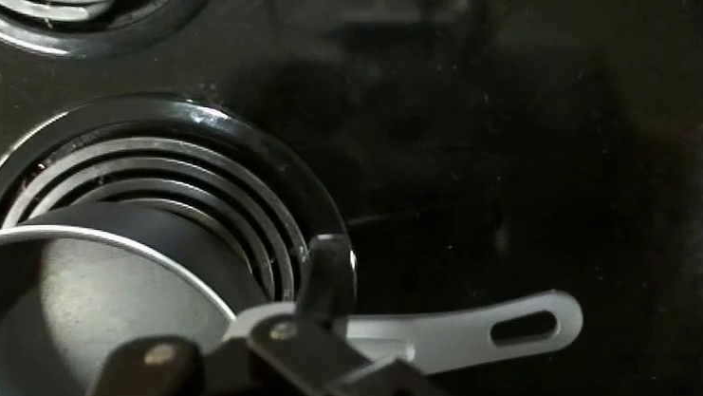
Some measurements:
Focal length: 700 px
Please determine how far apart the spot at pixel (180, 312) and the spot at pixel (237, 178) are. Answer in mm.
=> 88 mm
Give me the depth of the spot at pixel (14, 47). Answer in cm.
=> 40.7 cm
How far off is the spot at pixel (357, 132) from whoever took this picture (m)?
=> 0.413 m
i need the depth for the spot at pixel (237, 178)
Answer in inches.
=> 16.2 in
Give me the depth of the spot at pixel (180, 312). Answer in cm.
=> 42.2 cm
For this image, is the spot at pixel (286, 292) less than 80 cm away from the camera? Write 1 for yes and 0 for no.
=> 1
